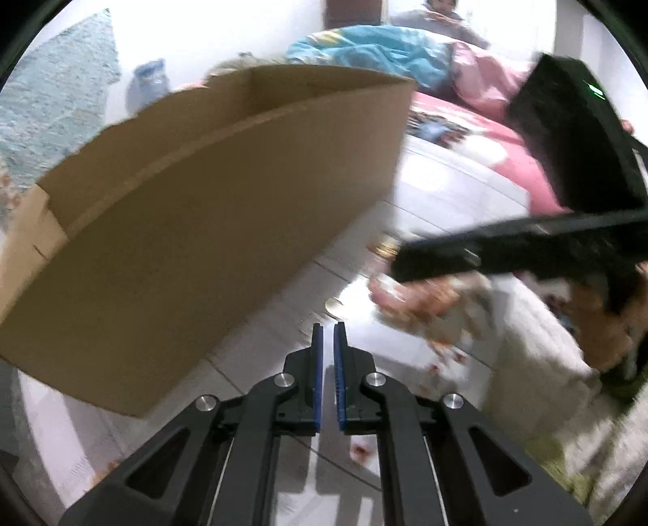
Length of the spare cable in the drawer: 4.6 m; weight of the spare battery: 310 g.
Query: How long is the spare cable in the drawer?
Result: The spare cable in the drawer is 4.6 m long.
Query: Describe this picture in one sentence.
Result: A wide-angle view shows black gripper jaws over a white tiled surface, with an open cardboard box on the left, a hand holding a black device on the right, and colourful fabric and a person in the background.
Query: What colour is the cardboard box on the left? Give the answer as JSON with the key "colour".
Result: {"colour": "brown"}
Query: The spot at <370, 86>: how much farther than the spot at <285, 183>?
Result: 74 millimetres farther.
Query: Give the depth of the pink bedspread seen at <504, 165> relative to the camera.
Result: It's 259 millimetres away.
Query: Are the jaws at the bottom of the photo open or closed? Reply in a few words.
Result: Slightly open, nearly closed
